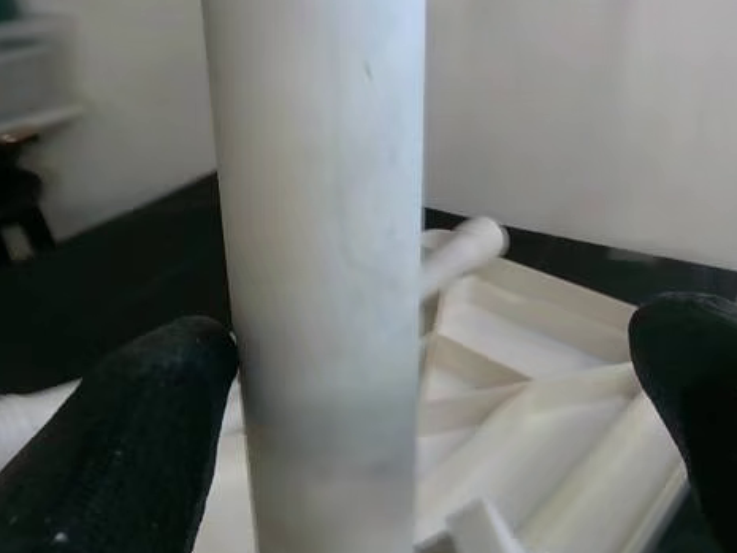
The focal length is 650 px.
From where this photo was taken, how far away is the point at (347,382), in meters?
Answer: 0.093
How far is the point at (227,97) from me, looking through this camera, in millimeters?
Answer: 84
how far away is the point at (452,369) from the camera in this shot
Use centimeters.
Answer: 51.4
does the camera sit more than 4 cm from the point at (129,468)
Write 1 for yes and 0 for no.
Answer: 1
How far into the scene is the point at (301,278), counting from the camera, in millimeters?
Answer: 88
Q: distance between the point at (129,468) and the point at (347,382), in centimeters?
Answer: 3.4
